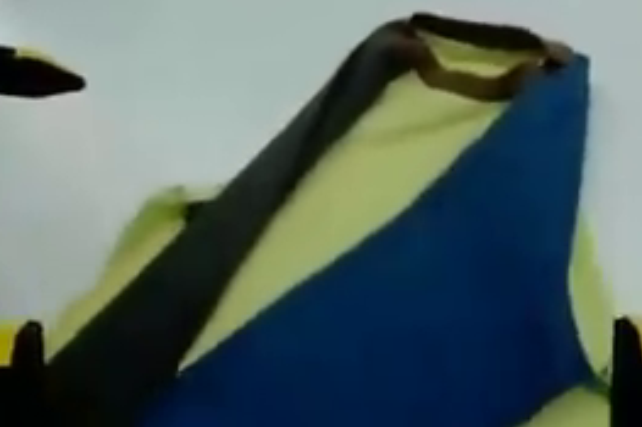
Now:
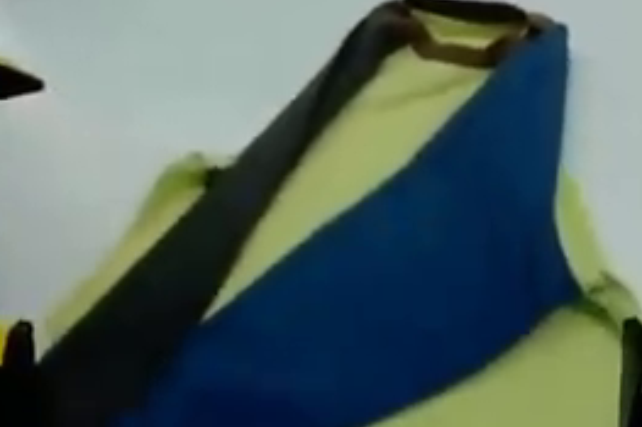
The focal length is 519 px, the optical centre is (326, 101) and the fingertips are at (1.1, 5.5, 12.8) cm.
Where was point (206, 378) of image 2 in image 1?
[194, 422]
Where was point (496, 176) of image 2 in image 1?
[507, 225]
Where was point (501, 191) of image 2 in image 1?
[512, 242]
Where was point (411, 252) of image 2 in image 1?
[409, 309]
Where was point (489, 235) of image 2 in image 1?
[495, 297]
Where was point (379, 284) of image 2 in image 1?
[374, 341]
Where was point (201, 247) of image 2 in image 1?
[187, 280]
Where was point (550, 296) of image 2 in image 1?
[559, 377]
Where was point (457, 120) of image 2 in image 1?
[467, 159]
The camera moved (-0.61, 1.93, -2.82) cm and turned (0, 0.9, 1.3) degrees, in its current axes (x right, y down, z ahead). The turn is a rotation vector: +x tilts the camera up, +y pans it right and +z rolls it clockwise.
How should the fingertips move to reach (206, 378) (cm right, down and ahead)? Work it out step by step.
Same point in image 1: (194, 422)
Lens distortion: too large to triangulate
Estimated depth ≈ 24.7 cm
Right of the camera ≈ -6.5 cm
Down from the camera ≈ 15.0 cm
Offset = (right, down, depth) - fingertips = (-6.5, 15.0, 24.7) - (1.1, 5.5, 12.8) = (-7.6, 9.5, 11.9) cm
Between the fingers? no
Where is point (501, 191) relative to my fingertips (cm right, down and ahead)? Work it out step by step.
Same point in image 1: (512, 242)
Lens distortion: too large to triangulate
Estimated depth ≈ 27.1 cm
Right of the camera ≈ 9.6 cm
Down from the camera ≈ 5.0 cm
Offset = (right, down, depth) - fingertips = (9.6, 5.0, 27.1) - (1.1, 5.5, 12.8) = (8.5, -0.5, 14.3) cm
Between the fingers? no
